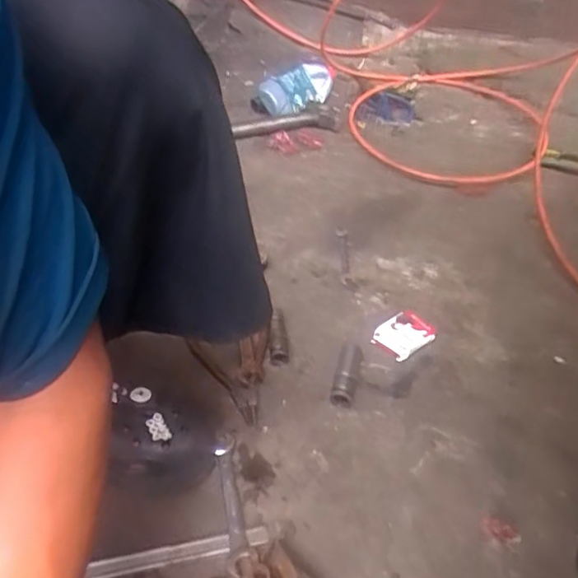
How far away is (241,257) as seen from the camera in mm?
365

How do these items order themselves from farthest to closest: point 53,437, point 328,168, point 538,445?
point 328,168, point 538,445, point 53,437

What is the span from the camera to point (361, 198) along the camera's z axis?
37.96 inches

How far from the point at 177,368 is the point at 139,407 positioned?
116 millimetres

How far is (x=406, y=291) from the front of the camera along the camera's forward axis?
2.634 ft

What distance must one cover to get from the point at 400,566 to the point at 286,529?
10.8 cm

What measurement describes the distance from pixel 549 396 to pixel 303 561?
348 mm

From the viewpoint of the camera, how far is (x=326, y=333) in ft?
2.437

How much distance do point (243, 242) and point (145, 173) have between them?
7.9cm

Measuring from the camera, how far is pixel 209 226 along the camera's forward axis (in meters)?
0.347

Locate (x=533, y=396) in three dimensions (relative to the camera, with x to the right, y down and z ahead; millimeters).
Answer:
(283, 125, 671)

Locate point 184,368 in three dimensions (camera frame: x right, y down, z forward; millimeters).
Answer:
(-122, 93, 675)

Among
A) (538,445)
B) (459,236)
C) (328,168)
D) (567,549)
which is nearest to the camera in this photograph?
(567,549)

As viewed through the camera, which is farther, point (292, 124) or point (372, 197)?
point (292, 124)

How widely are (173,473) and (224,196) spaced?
1.055 ft

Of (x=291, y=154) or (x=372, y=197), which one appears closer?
(x=372, y=197)

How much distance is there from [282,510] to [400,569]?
119 millimetres

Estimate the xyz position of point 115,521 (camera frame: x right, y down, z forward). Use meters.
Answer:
(-0.158, 0.212, 0.528)

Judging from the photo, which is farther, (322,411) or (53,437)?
(322,411)

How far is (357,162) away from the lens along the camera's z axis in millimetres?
1041

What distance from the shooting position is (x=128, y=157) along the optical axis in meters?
0.294

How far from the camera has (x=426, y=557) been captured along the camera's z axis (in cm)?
53.1

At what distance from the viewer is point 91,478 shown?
11.59 inches
